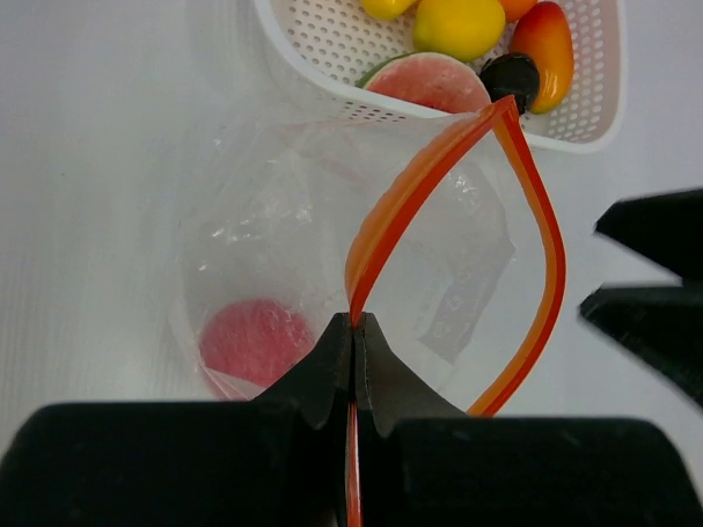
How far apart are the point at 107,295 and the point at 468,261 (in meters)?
0.31

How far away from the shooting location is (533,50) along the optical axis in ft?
1.47

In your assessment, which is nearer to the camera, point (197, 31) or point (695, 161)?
point (197, 31)

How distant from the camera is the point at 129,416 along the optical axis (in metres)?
0.03

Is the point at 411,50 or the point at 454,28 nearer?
the point at 454,28

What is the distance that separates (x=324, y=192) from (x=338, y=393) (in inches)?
12.62

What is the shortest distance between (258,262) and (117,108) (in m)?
0.16

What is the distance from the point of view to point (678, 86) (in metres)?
0.60

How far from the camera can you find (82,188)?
1.060ft

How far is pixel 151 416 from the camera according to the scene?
34 millimetres

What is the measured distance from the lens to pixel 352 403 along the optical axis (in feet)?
0.32

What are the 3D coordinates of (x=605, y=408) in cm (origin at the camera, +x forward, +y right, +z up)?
(48.9, 27.7, -15.8)

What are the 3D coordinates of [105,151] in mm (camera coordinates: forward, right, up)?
(332, -181, 83)

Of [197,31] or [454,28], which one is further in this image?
[454,28]

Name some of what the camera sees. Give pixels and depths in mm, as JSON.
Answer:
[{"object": "dark fruit", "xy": [510, 75], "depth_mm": 427}, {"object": "yellow lemon", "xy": [460, 19], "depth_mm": 400}, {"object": "watermelon slice", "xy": [429, 82], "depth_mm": 402}, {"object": "white basket", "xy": [323, 41], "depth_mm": 404}]

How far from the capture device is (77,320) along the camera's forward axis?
31.3 centimetres

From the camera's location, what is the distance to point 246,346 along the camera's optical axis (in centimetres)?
34.3

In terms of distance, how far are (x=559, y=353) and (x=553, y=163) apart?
206mm
